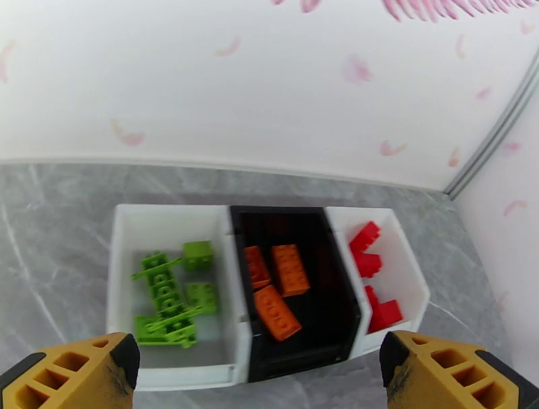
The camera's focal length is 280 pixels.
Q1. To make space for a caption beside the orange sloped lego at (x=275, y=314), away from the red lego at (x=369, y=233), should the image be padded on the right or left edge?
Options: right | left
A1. left

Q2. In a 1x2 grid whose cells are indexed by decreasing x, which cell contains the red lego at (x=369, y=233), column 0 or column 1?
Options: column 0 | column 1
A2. column 0

